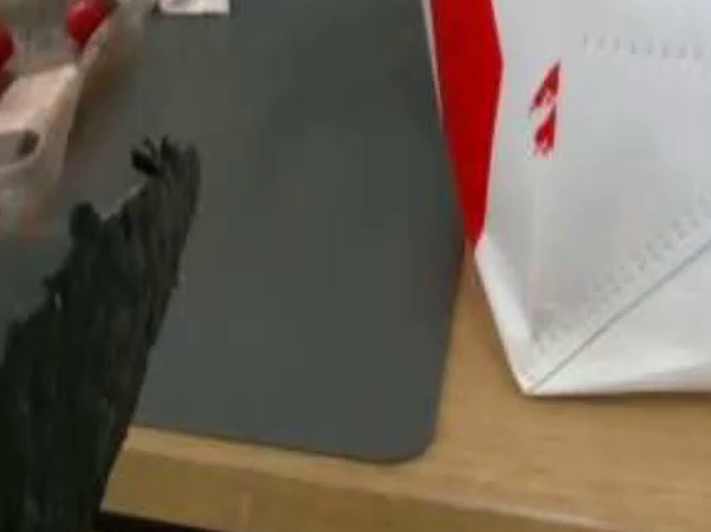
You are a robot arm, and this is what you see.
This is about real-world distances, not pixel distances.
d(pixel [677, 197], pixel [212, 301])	181 mm
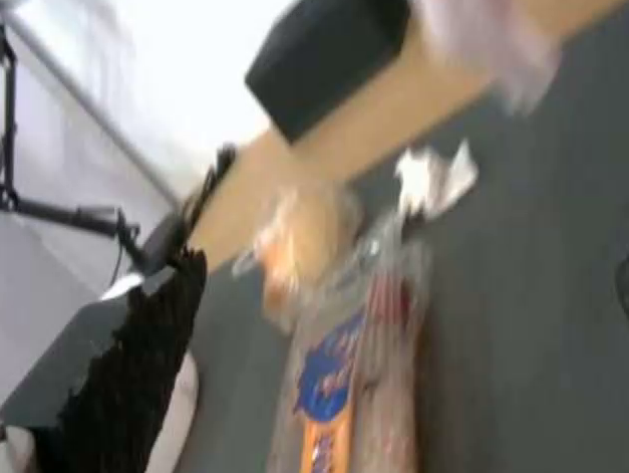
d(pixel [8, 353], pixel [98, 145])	420 mm
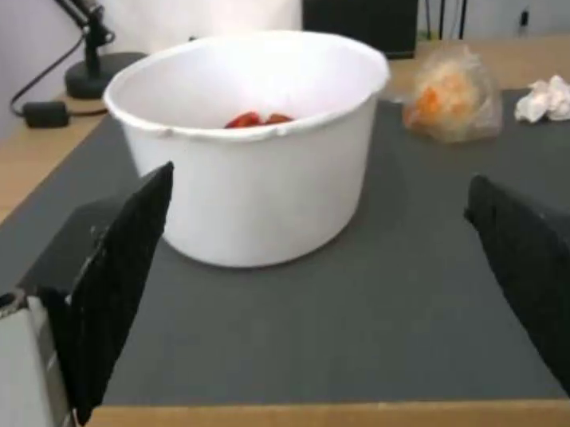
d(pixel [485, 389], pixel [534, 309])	135 mm
